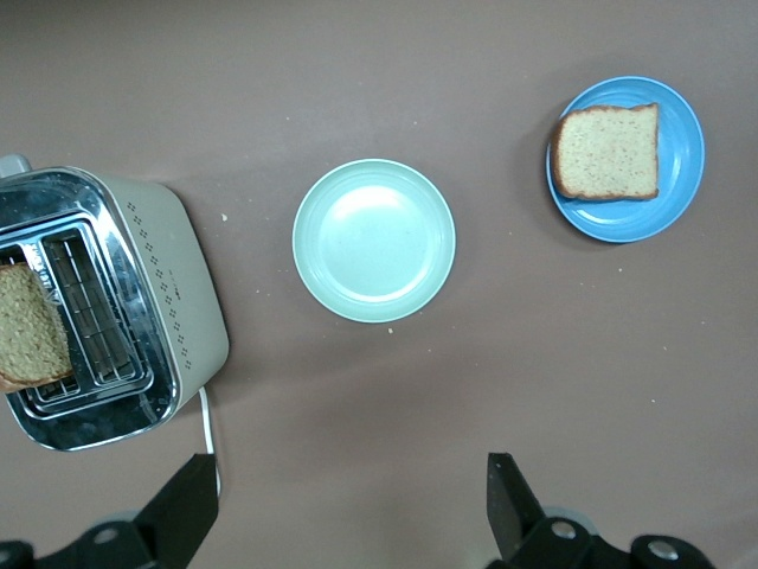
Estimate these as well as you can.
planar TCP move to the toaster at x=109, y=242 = 23 cm left, 8 cm up.
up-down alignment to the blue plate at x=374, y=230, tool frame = 10 cm up.
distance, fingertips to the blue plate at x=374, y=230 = 43 cm.
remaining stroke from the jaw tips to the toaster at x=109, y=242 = 24 cm.
